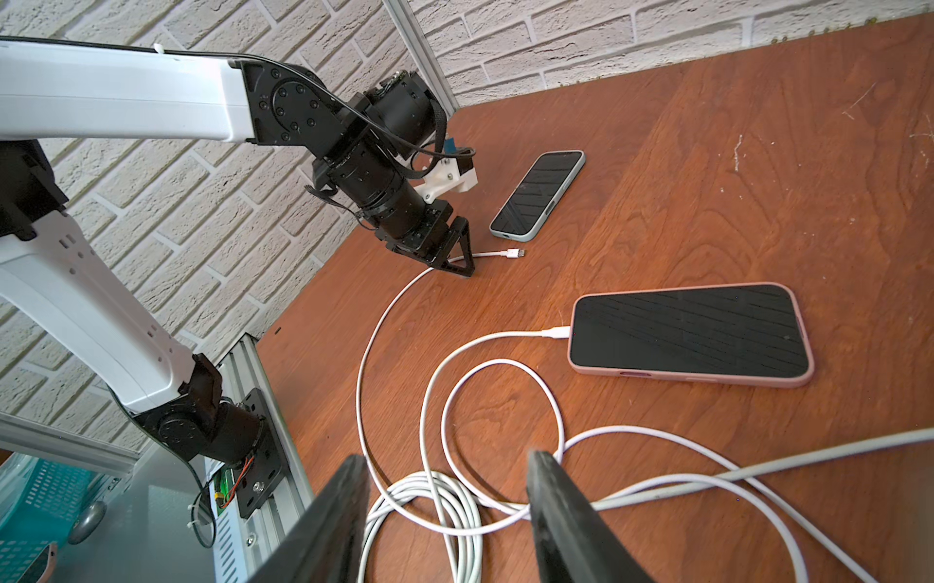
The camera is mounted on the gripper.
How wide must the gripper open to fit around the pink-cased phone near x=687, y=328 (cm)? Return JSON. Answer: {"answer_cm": 7.7}
